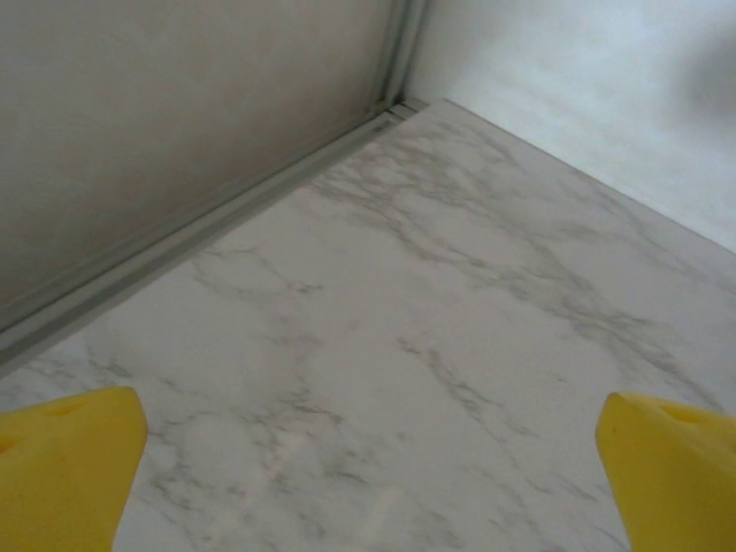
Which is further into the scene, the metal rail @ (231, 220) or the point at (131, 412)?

the metal rail @ (231, 220)

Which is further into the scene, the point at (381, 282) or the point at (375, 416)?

the point at (381, 282)

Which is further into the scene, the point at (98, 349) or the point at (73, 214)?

the point at (73, 214)

